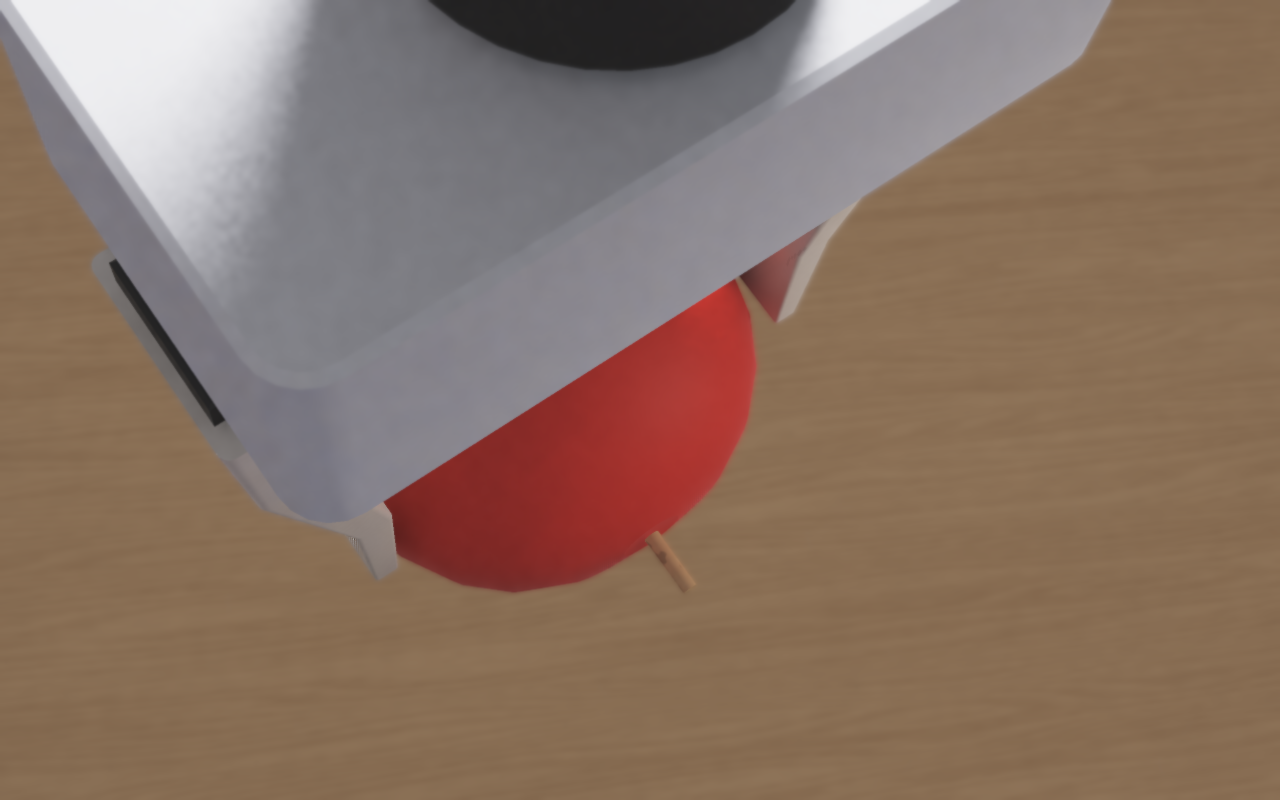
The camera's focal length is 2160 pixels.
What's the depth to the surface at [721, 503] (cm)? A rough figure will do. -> 172cm
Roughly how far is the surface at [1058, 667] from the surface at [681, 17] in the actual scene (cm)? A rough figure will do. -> 155cm
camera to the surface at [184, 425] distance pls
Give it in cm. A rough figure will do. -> 170cm
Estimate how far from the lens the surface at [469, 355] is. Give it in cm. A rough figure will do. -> 20cm
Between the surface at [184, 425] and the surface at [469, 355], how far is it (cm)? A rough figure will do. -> 154cm
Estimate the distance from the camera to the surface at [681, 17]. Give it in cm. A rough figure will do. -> 18cm
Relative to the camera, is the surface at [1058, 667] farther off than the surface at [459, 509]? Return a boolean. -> true
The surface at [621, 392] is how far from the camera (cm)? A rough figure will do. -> 30cm
